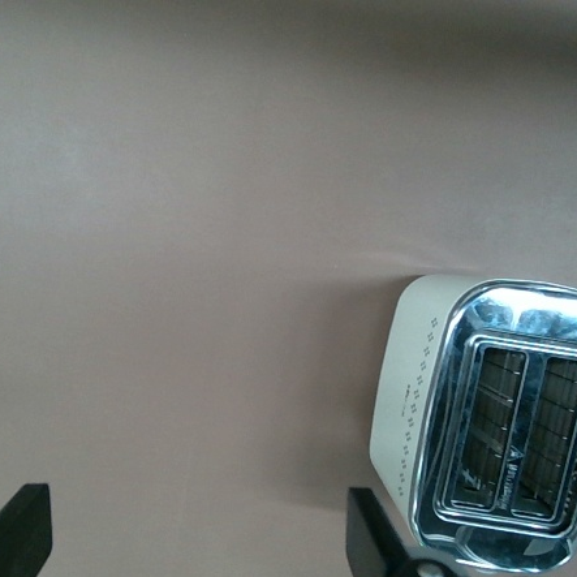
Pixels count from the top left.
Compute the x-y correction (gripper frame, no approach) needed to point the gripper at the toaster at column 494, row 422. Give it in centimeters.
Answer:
You'd move 23.8 cm to the right and 6.6 cm down.
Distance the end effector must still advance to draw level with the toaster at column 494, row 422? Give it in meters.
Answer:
The toaster at column 494, row 422: 0.265 m.
